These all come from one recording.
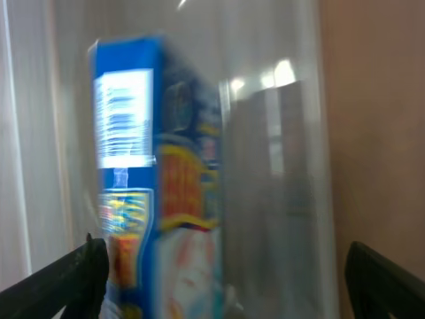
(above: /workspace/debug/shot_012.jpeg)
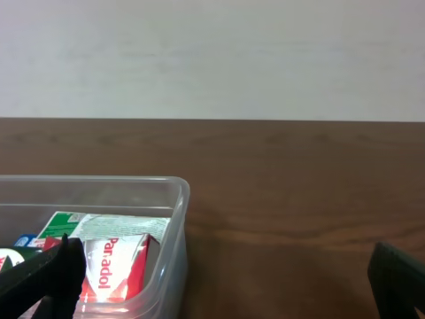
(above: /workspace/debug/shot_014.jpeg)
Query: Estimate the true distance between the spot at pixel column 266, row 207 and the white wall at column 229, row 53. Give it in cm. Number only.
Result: 31.6
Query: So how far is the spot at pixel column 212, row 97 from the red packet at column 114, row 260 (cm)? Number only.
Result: 43.9
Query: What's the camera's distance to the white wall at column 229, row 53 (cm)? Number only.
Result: 54.0
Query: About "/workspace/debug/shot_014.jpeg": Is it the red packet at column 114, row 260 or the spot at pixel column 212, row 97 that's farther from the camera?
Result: spot at pixel column 212, row 97
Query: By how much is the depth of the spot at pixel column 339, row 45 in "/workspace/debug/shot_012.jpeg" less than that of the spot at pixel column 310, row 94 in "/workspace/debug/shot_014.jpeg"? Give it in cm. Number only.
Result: 30.4
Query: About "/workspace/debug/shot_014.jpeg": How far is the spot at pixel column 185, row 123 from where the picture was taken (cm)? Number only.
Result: 61.8
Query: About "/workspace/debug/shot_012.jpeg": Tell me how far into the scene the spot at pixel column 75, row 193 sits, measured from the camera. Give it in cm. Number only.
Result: 19.3
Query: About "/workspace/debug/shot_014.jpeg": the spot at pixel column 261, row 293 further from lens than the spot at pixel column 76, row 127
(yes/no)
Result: no
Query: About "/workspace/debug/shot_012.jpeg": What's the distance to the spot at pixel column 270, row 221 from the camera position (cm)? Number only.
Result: 23.3
